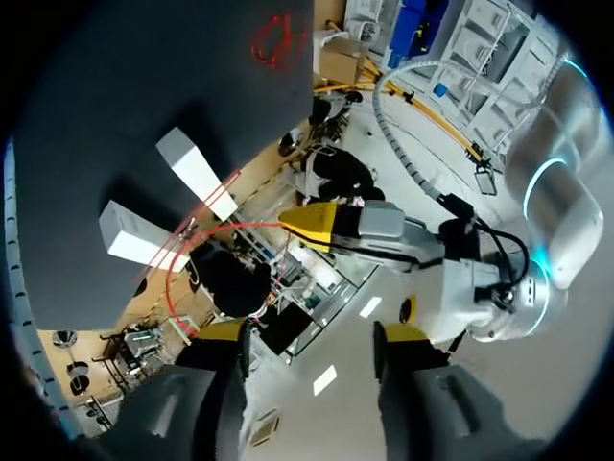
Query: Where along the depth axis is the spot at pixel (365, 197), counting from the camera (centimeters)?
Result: 185.4 cm.
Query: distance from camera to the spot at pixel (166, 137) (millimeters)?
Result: 302 mm.
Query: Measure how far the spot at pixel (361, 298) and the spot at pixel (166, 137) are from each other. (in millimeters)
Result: 6146 mm.
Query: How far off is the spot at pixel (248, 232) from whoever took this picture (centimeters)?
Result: 210.4 cm.
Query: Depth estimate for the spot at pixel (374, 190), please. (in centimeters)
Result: 183.4 cm.
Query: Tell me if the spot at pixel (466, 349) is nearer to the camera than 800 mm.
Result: Nope.
